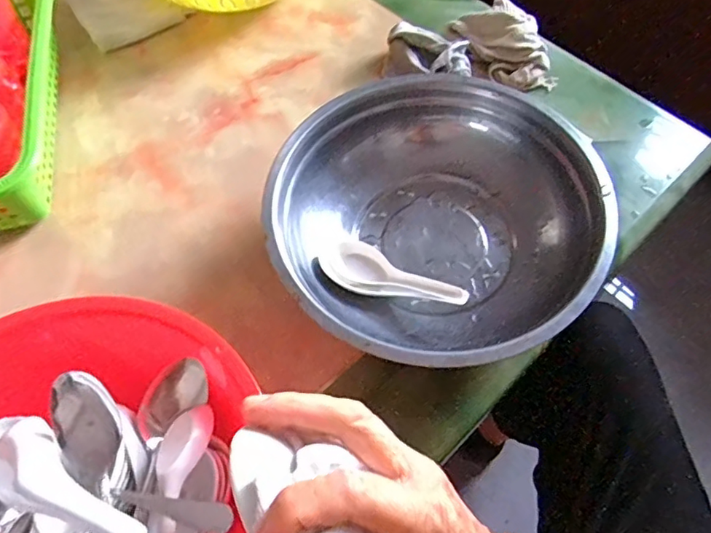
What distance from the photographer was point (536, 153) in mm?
449

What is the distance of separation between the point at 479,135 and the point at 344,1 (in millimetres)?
275

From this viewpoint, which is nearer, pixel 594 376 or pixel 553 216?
pixel 553 216

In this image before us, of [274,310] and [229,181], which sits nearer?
[274,310]

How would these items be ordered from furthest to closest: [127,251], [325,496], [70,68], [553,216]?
[70,68]
[127,251]
[553,216]
[325,496]

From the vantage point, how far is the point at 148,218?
504 mm

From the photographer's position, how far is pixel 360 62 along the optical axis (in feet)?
1.893

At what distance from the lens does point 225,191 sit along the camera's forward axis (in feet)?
1.680

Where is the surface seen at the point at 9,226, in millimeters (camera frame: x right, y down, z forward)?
(-289, -34, 490)

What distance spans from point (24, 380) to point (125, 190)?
0.199 metres

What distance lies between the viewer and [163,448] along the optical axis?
349 millimetres

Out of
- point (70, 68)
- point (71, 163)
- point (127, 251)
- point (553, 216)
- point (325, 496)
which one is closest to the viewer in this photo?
point (325, 496)

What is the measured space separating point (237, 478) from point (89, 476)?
15.8 cm

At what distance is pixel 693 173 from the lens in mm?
488

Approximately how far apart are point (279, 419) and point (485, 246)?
0.271 meters

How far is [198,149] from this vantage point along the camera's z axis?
53.9 cm

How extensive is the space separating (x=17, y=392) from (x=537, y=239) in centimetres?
39.0

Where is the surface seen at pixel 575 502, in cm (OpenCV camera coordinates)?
(20.1, 21.5, 48.7)

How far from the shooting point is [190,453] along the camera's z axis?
34.7cm

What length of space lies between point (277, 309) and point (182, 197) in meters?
0.149

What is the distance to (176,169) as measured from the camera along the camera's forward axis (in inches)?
20.80

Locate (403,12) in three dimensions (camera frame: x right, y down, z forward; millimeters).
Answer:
(57, -298, 634)

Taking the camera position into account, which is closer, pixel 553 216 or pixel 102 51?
pixel 553 216
